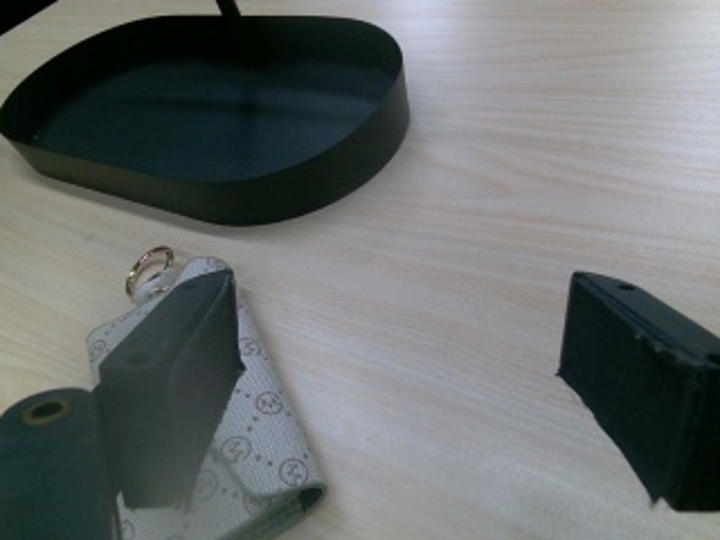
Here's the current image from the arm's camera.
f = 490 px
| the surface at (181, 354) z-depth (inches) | 2.7 |
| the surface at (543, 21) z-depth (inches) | 12.1 |
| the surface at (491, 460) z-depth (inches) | 5.9 |
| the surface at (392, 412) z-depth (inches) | 6.6 |
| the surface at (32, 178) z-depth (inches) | 12.6 |
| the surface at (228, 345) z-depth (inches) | 3.6 |
